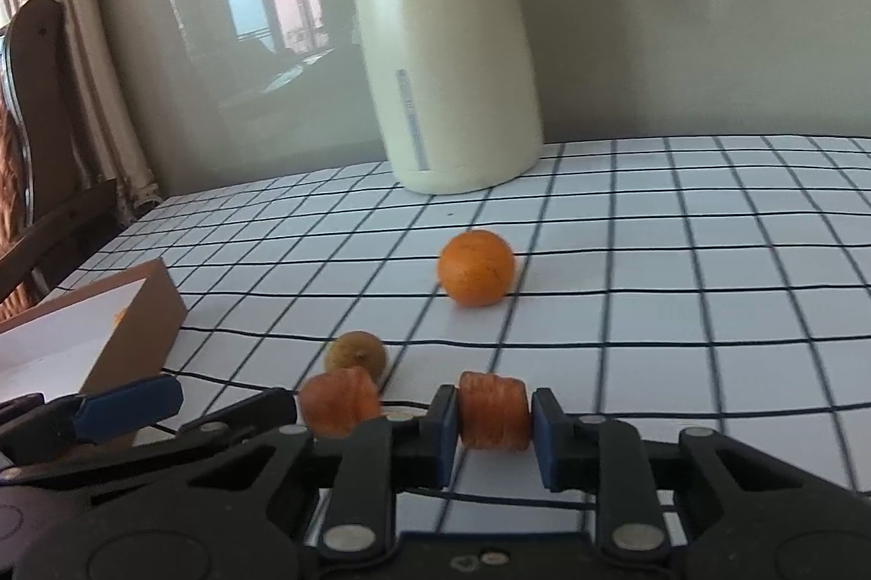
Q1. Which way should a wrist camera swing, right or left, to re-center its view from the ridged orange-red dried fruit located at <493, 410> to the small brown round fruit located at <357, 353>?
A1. Left.

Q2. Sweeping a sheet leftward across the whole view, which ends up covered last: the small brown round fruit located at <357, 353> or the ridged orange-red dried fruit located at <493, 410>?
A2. The small brown round fruit.

